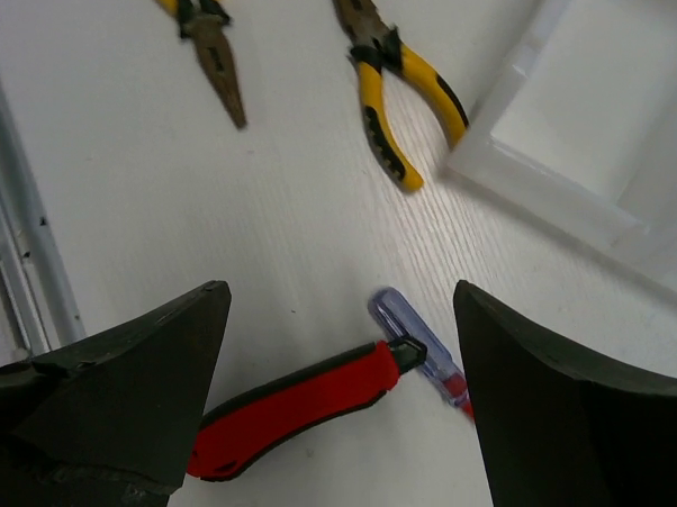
Question: If this photo were printed on thin paper, held up to a light and viewed from the back, on which side would the white divided tray at column 595, row 130 be: right or left?
a. right b. left
Answer: b

Question: To approach the white divided tray at column 595, row 130, should a gripper at the image's centre head left or right in the picture?
a. left b. right
Answer: b

